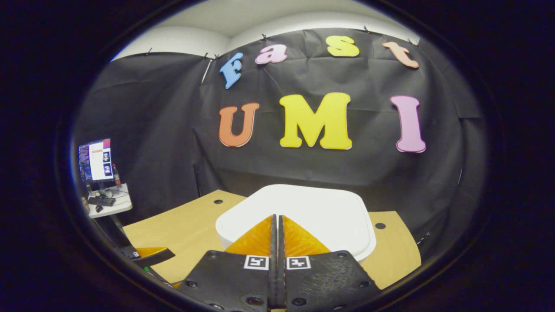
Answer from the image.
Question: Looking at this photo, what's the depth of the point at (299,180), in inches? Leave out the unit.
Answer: 26.0

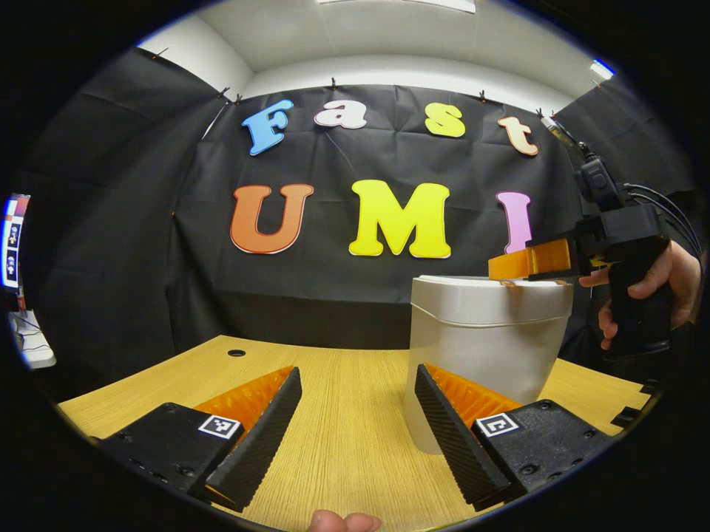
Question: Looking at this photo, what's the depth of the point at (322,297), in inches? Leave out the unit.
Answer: 27.1

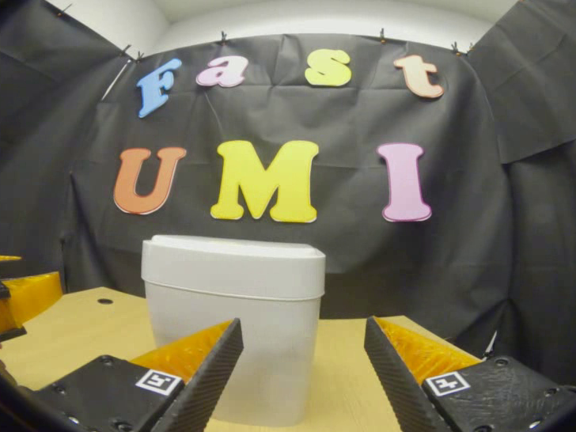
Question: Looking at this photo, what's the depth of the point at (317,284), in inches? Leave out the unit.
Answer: 9.6

